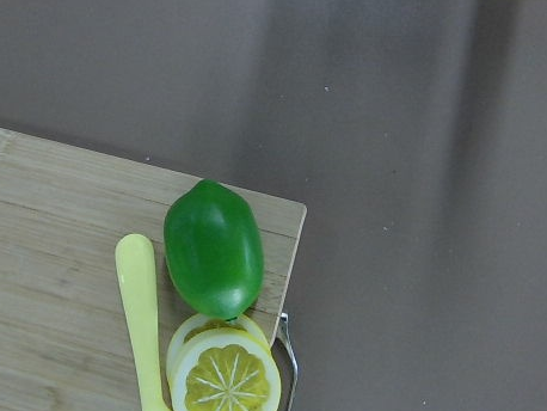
Q: How far does the camera sit from the surface at (60, 188) (meters)? Return JSON.
A: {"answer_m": 0.323}
Q: What is the distance between the camera and the surface at (326, 402) (meters)? Return JSON.
A: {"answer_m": 0.323}
Q: What is the depth separation between the surface at (227, 313) and the surface at (73, 2), the farther of the two (meters)? Return JSON.
A: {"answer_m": 0.071}
Q: Identify whichever of the surface at (215, 310) and the surface at (432, 165) lies farther from the camera. Return JSON.
A: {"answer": "surface at (432, 165)"}
Q: Say whether the surface at (208, 354) is located less than 0.13m from the camera that shot this. Return JSON.
A: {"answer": false}
